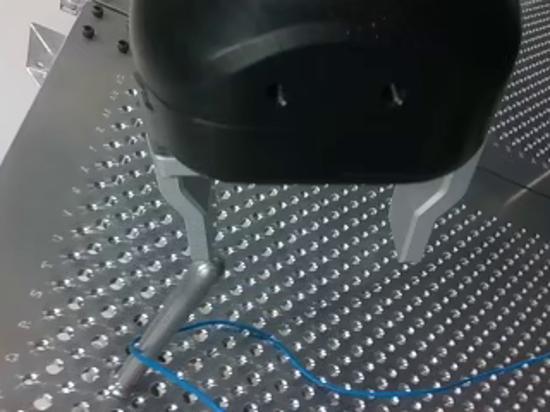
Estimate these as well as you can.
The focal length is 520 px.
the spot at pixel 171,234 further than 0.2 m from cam yes
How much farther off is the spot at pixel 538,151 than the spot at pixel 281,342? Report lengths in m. 0.309 m
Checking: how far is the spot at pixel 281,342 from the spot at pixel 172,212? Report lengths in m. 0.123 m
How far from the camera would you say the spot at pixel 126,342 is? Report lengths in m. 0.316 m
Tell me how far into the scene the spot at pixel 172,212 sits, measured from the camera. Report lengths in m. 0.383 m
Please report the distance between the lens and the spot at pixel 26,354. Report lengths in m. 0.290 m
